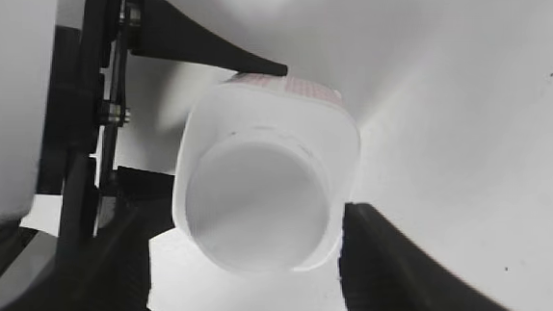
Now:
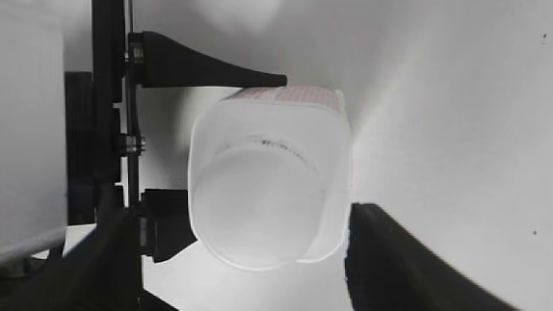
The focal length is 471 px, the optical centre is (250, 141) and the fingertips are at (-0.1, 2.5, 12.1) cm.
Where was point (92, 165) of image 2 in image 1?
[69, 130]
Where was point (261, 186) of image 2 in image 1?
[261, 186]
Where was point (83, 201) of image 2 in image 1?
[53, 171]
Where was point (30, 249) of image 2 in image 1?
out of view
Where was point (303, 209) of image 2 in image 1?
[306, 216]
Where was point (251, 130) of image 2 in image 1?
[257, 121]
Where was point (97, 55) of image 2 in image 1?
[89, 12]
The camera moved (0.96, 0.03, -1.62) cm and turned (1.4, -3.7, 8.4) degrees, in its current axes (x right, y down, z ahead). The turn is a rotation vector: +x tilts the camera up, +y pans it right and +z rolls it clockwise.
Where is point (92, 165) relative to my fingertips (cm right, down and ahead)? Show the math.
Match in image 1: (69, 130)
Lens distortion: small
With the camera's turn undone = (69, 130) rotated by (-1.4, 3.7, -8.4) degrees = (104, 165)
Disparity in x = 104 - 92 = 12 px
Pixels from centre = 104 - 250 = -146 px
Depth = (focal length * move right - pixels from centre * move ahead) / disparity = (471 * 0.96 - (-146) * (-1.62)) / 12 = (452.16 - 236.52) / 12 = 215.64 / 12 = 18.0 cm
Right of the camera = (x - centre x) * depth / focal length = (92 - 250) * 18.0 / 471 = -6.0 cm
Down from the camera = (y - centre y) * depth / focal length = (165 - 141) * 18.0 / 471 = 0.9 cm
Offset = (right, down, depth) - fingertips = (-6.0, 0.9, 18.0) - (-0.1, 2.5, 12.1) = (-5.9, -1.6, 5.9) cm
Is that point where the fingertips would close? no
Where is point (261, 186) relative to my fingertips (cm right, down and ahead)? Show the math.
Match in image 1: (261, 186)
Lens distortion: small
With the camera's turn undone = (261, 186) rotated by (-1.4, 3.7, -8.4) degrees = (299, 193)
Disparity in x = 299 - 261 = 38 px
Pixels from centre = 299 - 250 = 49 px
Depth = (focal length * move right - pixels from centre * move ahead) / disparity = (471 * 0.96 - 49 * (-1.62)) / 38 = (452.16 - (-79.38)) / 38 = 531.54 / 38 = 14.0 cm
Right of the camera = (x - centre x) * depth / focal length = (261 - 250) * 14.0 / 471 = 0.3 cm
Down from the camera = (y - centre y) * depth / focal length = (186 - 141) * 14.0 / 471 = 1.3 cm
Offset = (right, down, depth) - fingertips = (0.3, 1.3, 14.0) - (-0.1, 2.5, 12.1) = (0.4, -1.2, 1.9) cm
Is that point where the fingertips would close? no
